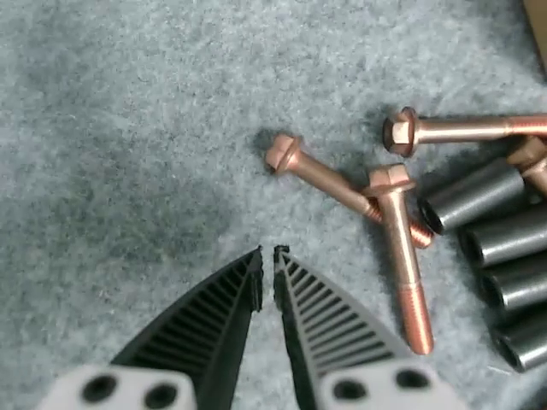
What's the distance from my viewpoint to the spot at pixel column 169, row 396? 7.4 centimetres
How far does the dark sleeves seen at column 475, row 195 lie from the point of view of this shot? 14.0 centimetres
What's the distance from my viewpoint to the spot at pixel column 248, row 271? 12.2 centimetres
